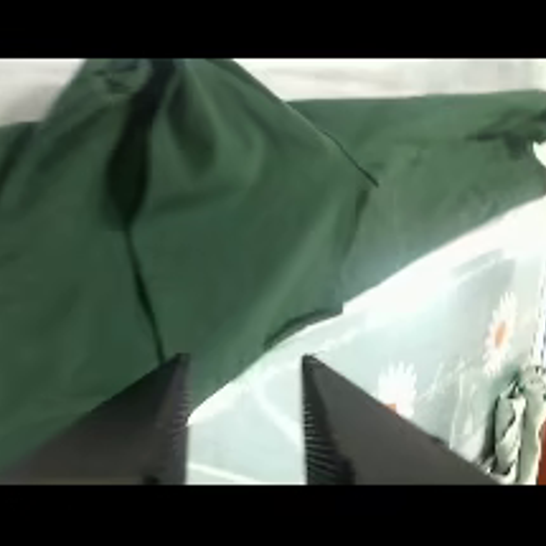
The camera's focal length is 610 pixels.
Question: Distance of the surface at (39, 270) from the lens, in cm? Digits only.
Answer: 25.1

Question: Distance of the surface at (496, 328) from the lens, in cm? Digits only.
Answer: 79.1

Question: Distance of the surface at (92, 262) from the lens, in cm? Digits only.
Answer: 26.9

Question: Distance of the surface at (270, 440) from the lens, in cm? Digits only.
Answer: 41.8

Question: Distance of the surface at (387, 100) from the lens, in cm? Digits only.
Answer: 44.5

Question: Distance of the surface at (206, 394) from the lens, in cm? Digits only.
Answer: 35.1

